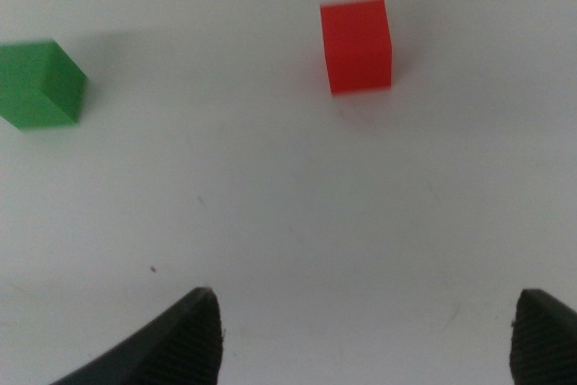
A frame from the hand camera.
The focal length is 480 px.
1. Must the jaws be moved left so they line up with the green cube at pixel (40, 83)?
Yes.
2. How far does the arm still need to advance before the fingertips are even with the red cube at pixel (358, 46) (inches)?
10.2
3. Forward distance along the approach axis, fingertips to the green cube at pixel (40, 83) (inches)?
10.5
